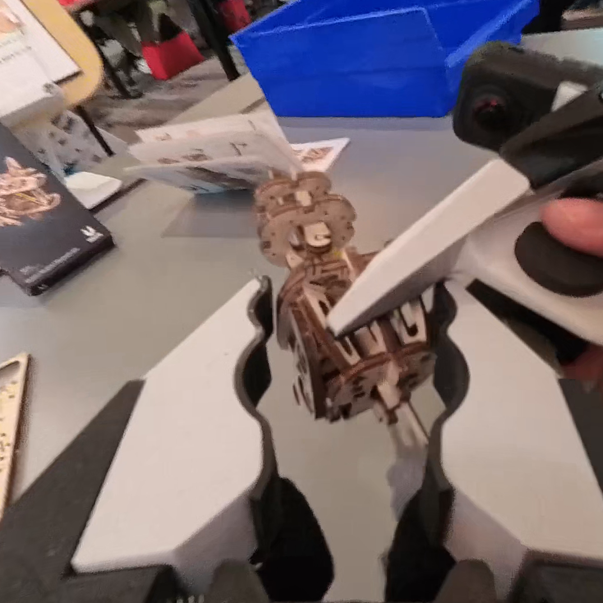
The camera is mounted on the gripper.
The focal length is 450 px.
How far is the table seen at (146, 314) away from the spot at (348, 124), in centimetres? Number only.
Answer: 31.5
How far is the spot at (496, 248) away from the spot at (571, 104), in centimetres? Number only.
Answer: 4.9
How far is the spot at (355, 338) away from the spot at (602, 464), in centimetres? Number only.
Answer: 6.6
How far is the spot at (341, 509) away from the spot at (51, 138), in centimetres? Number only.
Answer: 255.6
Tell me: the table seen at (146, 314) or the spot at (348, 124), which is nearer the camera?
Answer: table seen at (146, 314)
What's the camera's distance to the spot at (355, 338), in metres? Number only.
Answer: 0.122
